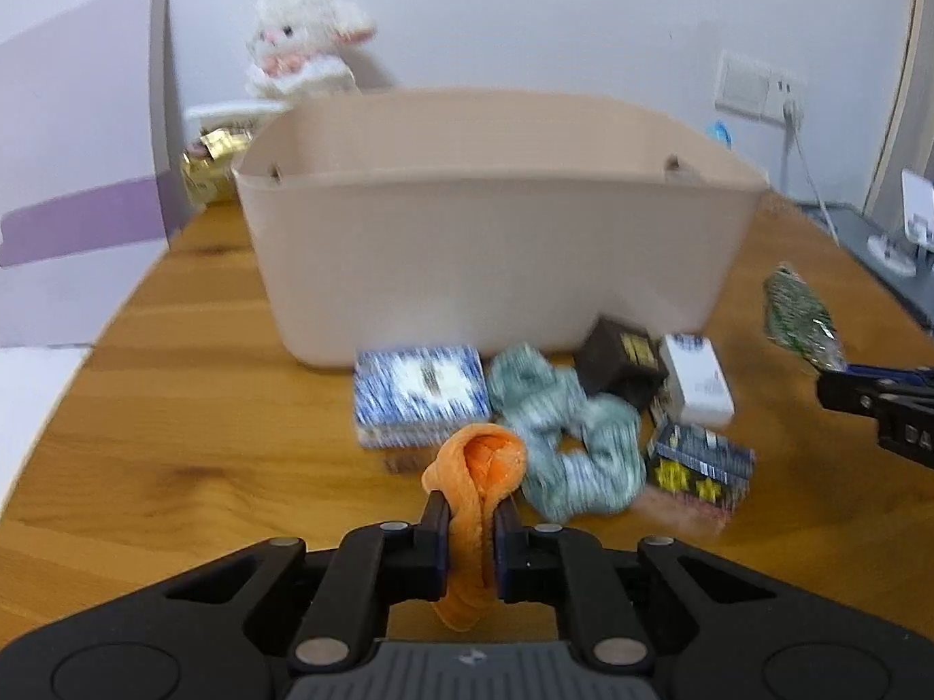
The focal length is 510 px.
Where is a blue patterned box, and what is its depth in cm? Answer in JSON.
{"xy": [416, 394], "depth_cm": 24.1}
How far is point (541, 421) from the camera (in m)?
0.219
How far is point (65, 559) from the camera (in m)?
0.178
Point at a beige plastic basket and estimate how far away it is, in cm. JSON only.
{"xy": [488, 219], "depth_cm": 21.7}
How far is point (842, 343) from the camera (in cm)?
33.3
